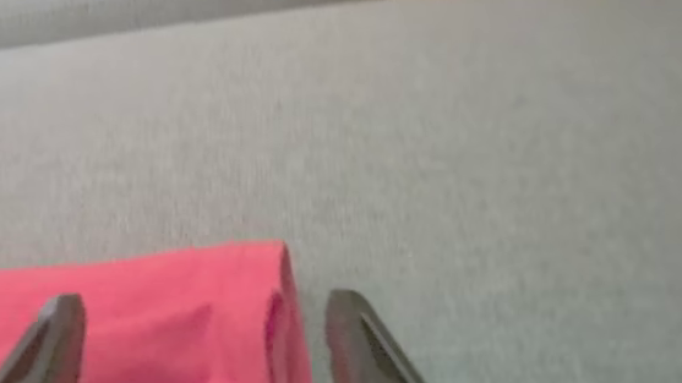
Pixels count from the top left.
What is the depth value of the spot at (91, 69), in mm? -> Roughly 333 mm.
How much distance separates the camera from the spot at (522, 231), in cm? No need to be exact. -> About 23 cm from the camera.
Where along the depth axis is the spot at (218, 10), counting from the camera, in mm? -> About 560 mm from the camera.
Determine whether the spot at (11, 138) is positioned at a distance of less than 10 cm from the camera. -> No
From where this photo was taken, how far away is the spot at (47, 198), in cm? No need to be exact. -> 24 cm.
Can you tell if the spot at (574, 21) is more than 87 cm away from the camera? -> No
